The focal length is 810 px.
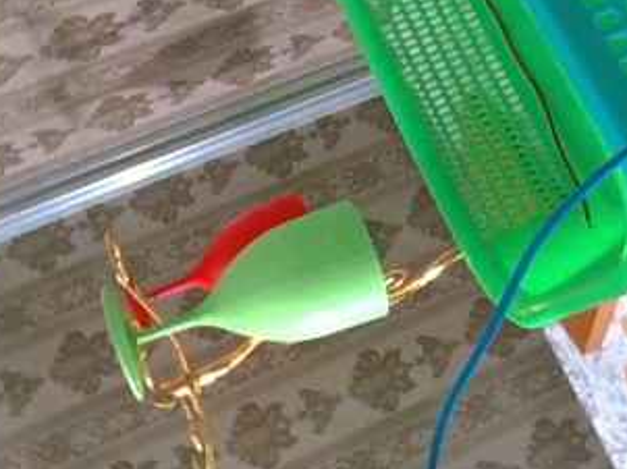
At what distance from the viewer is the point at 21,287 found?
874 millimetres

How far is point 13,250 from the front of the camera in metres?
0.884

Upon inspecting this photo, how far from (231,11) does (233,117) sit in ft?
0.555

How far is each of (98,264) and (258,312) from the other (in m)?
0.417

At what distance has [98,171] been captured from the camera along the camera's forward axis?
2.875ft

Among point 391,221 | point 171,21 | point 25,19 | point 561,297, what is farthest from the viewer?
point 391,221

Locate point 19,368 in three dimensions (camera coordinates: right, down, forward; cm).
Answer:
(-29.7, 13.5, 85.0)

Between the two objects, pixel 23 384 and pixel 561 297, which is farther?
pixel 23 384

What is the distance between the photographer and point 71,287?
87.5 cm

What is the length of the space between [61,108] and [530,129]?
0.445m

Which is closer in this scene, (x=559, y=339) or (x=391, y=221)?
(x=559, y=339)

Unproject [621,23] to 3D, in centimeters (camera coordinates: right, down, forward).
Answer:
(12.2, -8.3, 30.9)

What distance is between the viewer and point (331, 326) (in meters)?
0.528

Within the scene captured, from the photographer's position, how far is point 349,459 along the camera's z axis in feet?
2.709

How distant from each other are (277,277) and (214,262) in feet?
0.713

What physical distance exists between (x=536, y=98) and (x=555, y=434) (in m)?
0.410

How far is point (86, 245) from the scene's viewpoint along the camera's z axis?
0.887 meters

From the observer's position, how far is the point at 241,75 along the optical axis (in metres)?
0.863

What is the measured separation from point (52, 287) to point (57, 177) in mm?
116

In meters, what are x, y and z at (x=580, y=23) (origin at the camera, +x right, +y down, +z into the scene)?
(0.106, -0.084, 0.312)

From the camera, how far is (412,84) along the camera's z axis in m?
0.597

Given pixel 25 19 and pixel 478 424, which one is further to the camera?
pixel 478 424

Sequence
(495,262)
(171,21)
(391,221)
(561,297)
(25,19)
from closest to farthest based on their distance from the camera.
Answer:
(561,297) < (495,262) < (25,19) < (171,21) < (391,221)
